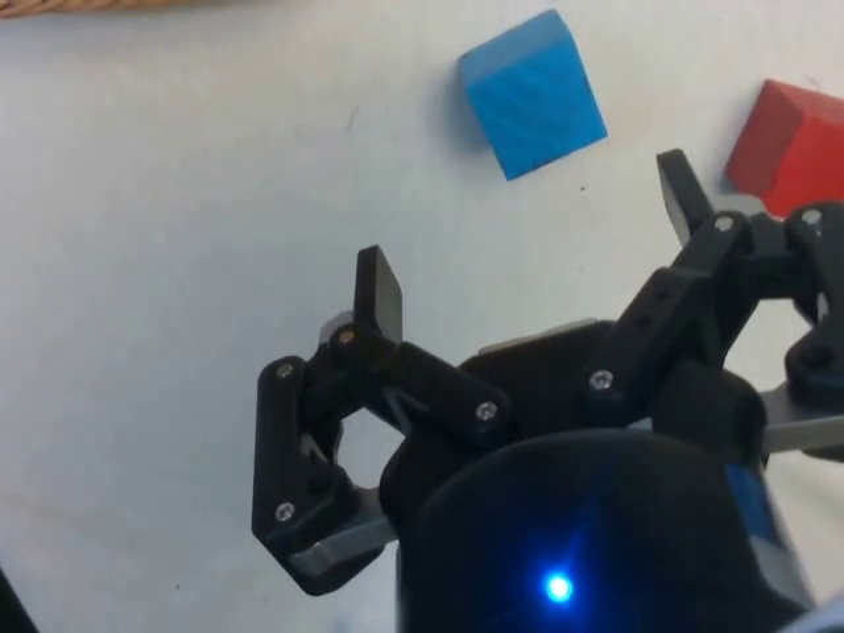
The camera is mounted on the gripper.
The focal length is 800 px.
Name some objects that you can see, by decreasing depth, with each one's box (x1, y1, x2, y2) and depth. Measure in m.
1. red block: [725, 80, 844, 218]; 0.366 m
2. blue cube: [460, 11, 607, 181]; 0.343 m

